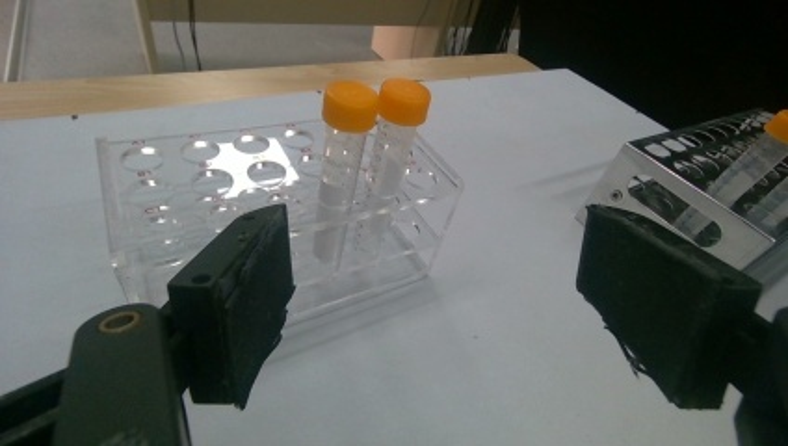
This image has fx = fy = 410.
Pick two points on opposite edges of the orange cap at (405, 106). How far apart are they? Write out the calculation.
Real size ≈ 2.0 cm
Endpoints: (405, 78), (405, 125)
Size in pixels = 125 - 78 = 47 px
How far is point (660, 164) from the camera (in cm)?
26.5
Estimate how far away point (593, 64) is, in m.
1.178
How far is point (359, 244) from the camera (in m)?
0.210
